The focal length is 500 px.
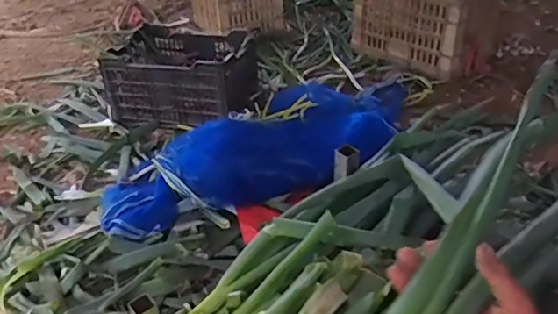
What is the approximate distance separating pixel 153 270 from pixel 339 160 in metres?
0.579

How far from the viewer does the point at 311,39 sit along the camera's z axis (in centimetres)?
232.9

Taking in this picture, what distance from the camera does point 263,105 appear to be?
5.582ft

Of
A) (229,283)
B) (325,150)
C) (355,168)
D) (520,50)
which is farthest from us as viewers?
(520,50)

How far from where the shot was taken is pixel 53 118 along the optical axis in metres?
1.750

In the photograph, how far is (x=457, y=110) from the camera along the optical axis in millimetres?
1729

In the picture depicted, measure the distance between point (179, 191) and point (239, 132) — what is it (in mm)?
269

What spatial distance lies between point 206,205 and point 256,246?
623 mm

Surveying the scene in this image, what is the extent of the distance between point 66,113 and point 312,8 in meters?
1.382

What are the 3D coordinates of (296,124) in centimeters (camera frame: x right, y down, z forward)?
(5.3, -9.9, 155.4)

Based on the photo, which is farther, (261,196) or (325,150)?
(325,150)

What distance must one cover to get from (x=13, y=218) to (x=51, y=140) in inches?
15.89

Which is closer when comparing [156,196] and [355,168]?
[355,168]

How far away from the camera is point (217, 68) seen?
60.40 inches

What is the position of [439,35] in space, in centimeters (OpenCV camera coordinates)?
(61.2, -46.2, 193.2)

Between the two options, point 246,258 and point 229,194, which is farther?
point 229,194

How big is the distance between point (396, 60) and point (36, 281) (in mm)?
1596

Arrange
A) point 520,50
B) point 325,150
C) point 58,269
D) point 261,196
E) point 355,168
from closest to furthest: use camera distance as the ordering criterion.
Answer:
point 355,168, point 58,269, point 261,196, point 325,150, point 520,50

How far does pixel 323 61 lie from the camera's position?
2130 millimetres

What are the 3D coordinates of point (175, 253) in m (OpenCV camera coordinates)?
(-0.240, 0.224, 1.144)

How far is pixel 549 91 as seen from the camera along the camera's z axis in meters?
1.937

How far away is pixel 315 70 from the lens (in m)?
2.101

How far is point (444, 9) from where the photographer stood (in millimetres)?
1897
